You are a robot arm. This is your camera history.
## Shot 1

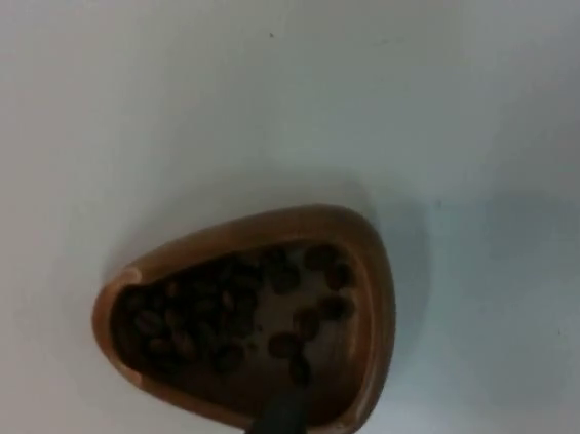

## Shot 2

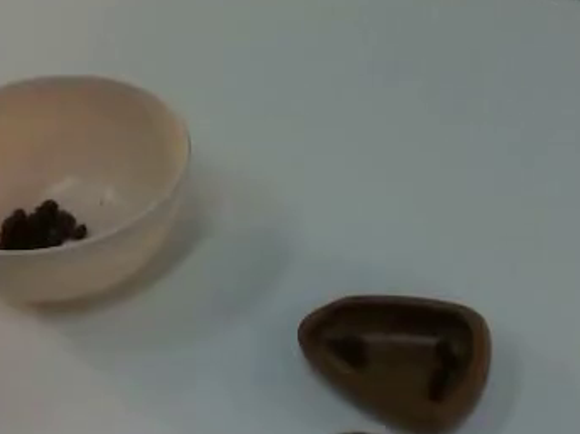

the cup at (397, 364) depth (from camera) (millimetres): 515
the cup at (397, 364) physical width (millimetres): 90
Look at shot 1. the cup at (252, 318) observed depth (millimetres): 215
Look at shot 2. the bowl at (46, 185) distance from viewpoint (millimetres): 603
